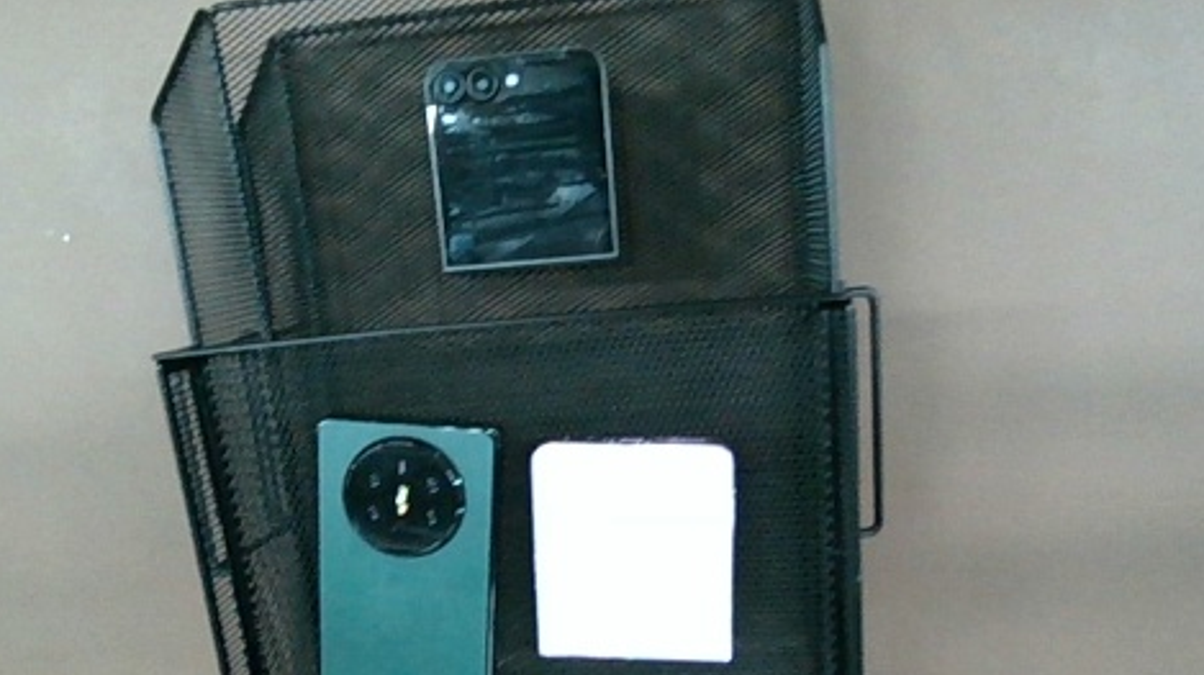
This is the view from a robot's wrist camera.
Find the true width of the black phone near (x=519, y=127). In cm, please. No need to be exact. 7 cm
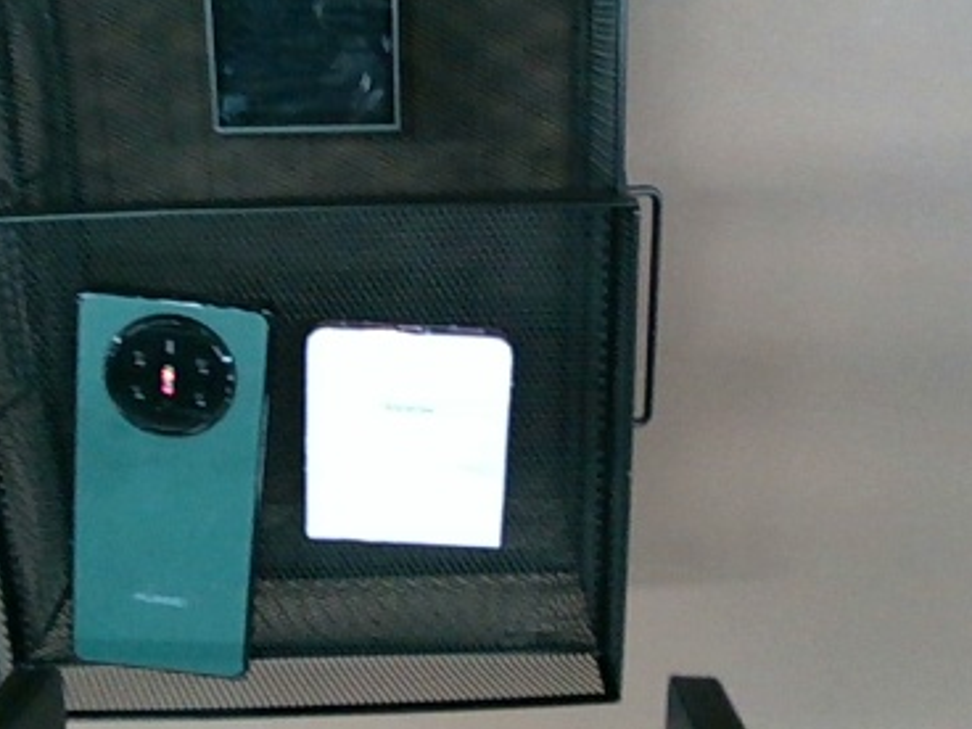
Find the true width of the long green phone near (x=167, y=463). In cm, please. No need to be exact. 7 cm
